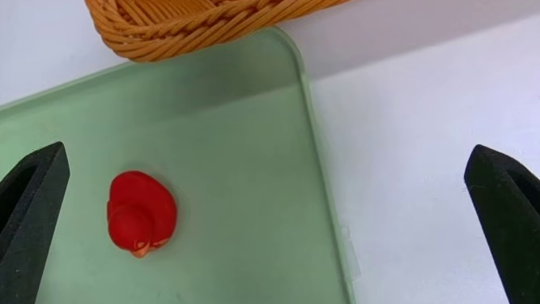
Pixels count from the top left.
the red toy duck distance from lens: 313 mm.
width of the red toy duck: 43 mm.
